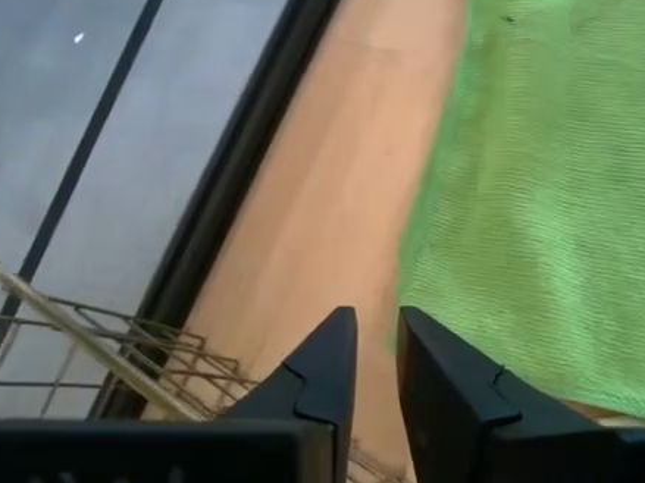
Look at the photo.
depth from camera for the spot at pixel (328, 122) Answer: 26.5 centimeters.
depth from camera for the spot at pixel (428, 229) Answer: 23.1 centimeters.
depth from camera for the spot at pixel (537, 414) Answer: 5.9 centimeters.
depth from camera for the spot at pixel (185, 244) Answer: 26.5 centimeters.
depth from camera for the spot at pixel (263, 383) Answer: 6.8 centimeters.
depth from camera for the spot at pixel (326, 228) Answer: 25.2 centimeters.
